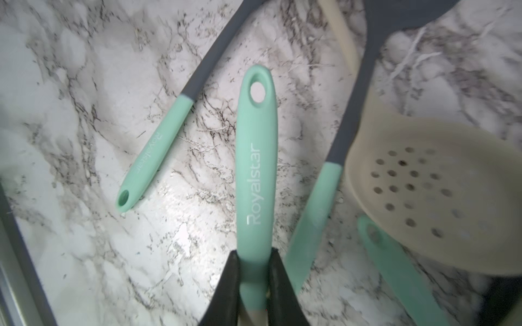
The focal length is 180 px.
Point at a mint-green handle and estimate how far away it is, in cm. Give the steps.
Pixel: (140, 174)
Opposite edges: (119, 210), (186, 96)
Apparent size = sqrt((186 - 119)^2 + (210 - 96)^2) = 132 px
Physical size: about 10.3 cm
Distance = focal length * physical size / apparent size = 180 * 10.3 / 132 = 14.0 cm
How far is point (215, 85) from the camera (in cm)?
16.5
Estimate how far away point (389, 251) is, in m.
0.12
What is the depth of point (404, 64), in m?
0.16
